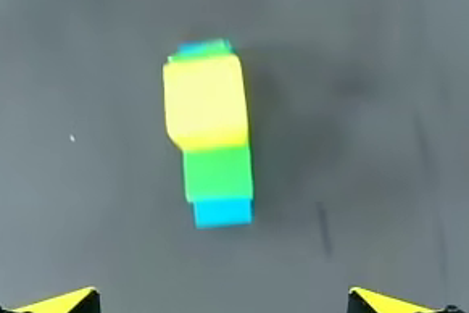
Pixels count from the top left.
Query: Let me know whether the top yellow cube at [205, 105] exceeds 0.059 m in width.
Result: No.
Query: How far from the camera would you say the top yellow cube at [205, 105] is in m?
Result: Around 0.127 m.
